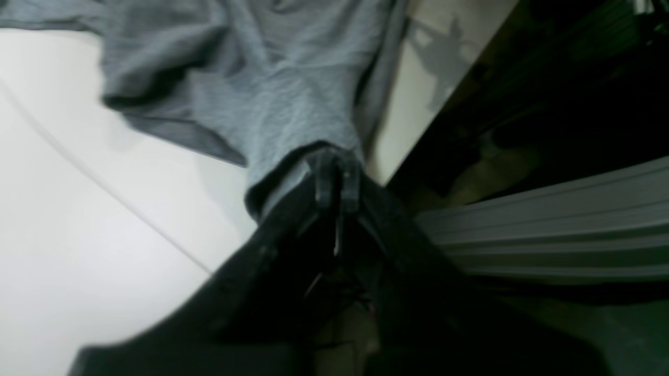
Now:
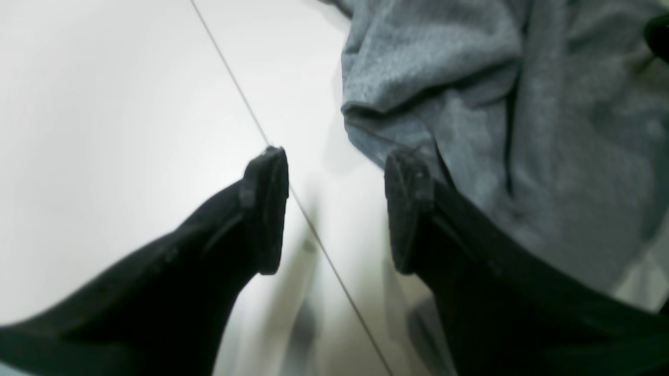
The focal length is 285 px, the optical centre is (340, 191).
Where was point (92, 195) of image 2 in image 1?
out of view
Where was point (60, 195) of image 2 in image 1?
out of view
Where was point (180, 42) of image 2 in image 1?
out of view
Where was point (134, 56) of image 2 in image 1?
out of view
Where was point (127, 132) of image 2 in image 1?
out of view
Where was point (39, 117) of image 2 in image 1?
out of view
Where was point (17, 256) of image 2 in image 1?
out of view
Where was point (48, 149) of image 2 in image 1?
out of view
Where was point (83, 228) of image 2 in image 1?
out of view
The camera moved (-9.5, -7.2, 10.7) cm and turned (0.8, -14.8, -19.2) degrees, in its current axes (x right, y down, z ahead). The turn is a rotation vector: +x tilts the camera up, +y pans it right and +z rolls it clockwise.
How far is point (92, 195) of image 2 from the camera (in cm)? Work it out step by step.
In image 1: out of view, so can't triangulate
Depth by eye ≈ 18.7 cm
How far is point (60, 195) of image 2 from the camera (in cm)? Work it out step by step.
In image 1: out of view, so can't triangulate
Depth by eye ≈ 18.4 cm
